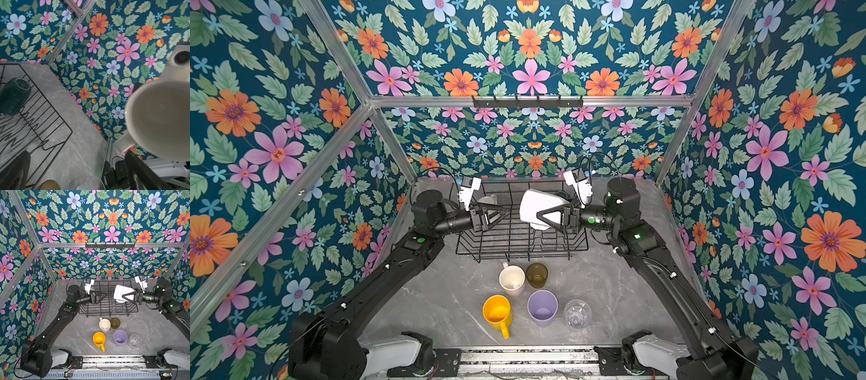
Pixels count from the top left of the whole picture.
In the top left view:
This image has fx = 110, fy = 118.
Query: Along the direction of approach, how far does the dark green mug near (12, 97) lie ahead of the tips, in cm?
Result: 22.4 centimetres
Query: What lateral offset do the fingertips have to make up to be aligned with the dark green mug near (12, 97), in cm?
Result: 20.3 centimetres left
